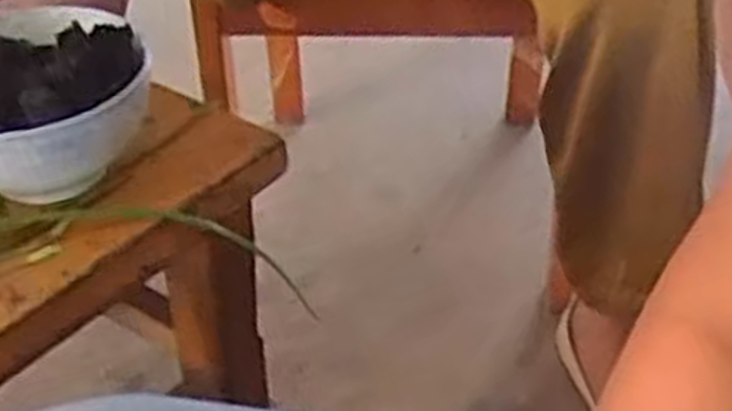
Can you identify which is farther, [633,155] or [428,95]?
[428,95]

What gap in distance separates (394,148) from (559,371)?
0.494 m

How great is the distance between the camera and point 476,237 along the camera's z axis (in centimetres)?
125.8

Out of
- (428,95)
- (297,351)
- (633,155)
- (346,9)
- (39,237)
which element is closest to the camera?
(39,237)

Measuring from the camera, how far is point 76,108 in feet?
1.615

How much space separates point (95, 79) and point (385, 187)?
0.908 metres

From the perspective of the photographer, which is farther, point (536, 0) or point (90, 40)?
point (536, 0)

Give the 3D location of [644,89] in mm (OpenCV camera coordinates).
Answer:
(206, -85, 823)

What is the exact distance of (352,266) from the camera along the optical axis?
4.061 ft

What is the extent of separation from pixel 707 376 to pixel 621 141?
1.636ft

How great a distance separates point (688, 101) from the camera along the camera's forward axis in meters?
0.824

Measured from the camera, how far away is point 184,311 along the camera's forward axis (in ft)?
2.176

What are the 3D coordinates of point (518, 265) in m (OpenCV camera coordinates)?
(0.171, 0.068, 1.224)

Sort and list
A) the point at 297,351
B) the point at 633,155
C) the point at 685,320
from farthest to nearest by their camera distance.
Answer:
the point at 297,351 > the point at 633,155 > the point at 685,320

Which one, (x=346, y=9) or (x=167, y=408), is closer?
(x=167, y=408)

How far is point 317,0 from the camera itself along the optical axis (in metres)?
0.960

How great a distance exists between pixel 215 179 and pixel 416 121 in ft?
3.175

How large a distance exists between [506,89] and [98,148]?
1.071 m

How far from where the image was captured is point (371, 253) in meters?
1.270

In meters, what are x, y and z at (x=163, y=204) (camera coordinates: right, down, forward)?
(-0.103, 0.000, 0.545)

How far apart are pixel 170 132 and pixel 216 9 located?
386 mm

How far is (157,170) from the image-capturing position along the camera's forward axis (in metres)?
0.570

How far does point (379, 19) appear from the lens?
0.998 meters
